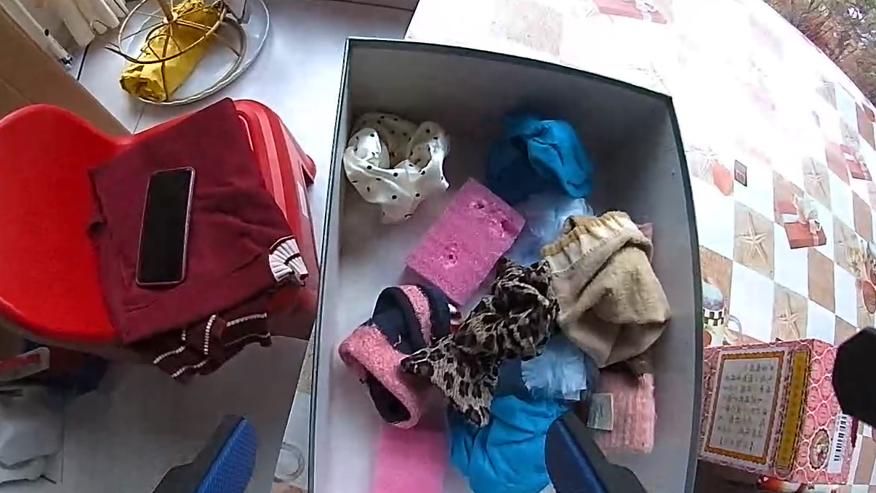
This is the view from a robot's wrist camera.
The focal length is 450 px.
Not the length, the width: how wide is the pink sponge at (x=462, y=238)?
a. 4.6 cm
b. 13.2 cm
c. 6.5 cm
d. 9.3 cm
a
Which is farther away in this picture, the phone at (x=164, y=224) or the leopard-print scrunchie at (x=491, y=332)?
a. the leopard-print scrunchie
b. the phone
b
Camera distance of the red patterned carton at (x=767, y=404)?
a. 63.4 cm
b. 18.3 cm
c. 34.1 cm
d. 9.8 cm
b
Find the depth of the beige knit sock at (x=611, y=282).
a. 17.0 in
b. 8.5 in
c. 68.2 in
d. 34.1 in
b
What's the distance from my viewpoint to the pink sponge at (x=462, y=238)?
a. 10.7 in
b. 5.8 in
a
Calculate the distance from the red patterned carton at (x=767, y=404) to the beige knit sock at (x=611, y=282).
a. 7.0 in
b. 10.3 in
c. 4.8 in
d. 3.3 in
c
